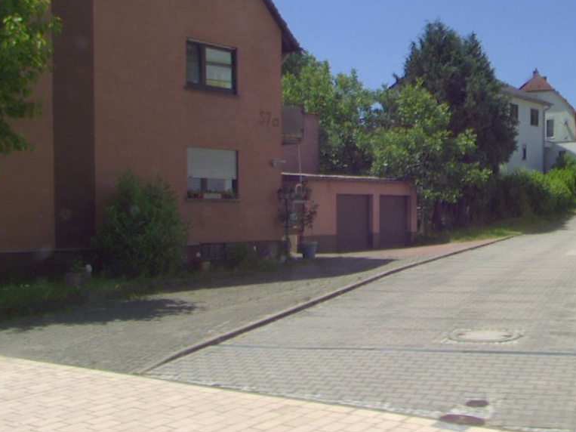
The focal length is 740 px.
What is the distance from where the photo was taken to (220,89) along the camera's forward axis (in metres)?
20.7

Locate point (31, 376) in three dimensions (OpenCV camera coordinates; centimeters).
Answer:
(-258, 158, 788)

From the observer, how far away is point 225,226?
20.7 meters

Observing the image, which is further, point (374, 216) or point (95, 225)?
point (374, 216)

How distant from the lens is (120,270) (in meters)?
17.3

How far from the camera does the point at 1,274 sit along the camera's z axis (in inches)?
652

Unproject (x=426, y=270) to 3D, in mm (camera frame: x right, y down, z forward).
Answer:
(3053, 1147, 16022)

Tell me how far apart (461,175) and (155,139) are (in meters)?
16.0

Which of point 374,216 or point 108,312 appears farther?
point 374,216

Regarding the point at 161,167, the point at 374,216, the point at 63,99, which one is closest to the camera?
the point at 63,99

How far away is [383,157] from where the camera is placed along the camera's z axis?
31.0m

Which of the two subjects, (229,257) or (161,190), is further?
(229,257)

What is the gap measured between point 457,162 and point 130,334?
24.5 meters

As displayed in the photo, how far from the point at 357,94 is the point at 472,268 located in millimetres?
23458

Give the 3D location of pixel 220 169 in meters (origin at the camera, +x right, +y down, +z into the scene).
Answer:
(-1.78, -1.21, 20.68)

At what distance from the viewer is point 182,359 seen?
26.7ft

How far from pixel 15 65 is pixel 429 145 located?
2071cm

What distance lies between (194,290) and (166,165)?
15.2ft

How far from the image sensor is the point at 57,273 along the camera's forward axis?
17.3 m

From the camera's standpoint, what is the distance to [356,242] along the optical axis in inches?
1166

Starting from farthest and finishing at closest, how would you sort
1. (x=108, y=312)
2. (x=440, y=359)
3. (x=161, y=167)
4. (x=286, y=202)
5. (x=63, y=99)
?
(x=286, y=202)
(x=161, y=167)
(x=63, y=99)
(x=108, y=312)
(x=440, y=359)

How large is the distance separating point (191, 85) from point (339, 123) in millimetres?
20805

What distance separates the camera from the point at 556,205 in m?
46.5
